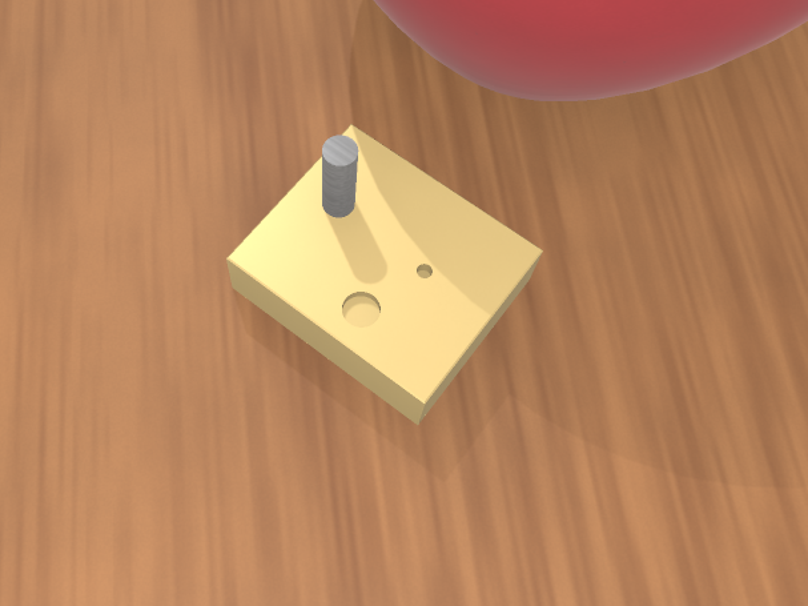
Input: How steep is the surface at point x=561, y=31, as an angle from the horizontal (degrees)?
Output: 76°
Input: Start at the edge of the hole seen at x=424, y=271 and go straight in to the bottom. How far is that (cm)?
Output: 0.4 centimeters
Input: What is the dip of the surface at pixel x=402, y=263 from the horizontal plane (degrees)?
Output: 0°
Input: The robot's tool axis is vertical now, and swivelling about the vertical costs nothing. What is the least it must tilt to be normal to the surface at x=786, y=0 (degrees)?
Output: 84°
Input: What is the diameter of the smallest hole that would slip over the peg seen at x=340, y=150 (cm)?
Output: 1.0 centimeters
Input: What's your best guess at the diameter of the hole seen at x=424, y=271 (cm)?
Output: 0.5 centimeters
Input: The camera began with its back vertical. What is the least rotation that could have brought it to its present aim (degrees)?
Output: 66°
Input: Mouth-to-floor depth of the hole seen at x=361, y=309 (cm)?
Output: 0.3 centimeters
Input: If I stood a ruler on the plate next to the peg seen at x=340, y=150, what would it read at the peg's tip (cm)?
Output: 2.9 centimeters
